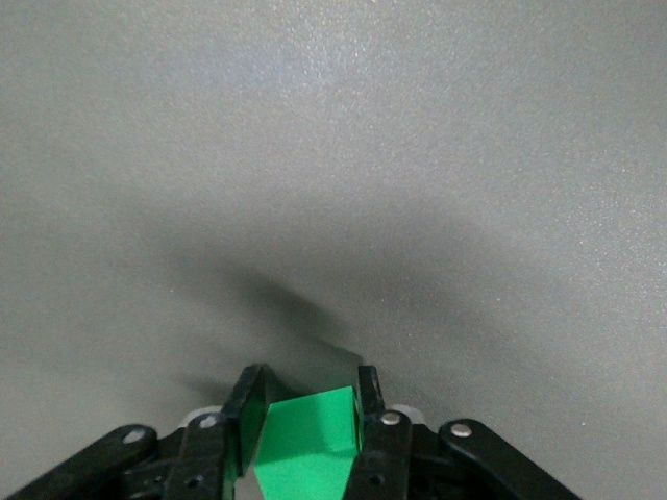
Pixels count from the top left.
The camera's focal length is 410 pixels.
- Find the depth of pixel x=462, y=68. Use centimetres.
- approx. 13.2 centimetres
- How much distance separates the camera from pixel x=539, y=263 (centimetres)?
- approx. 14.7 centimetres
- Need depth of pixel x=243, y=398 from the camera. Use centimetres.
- approx. 13.5 centimetres
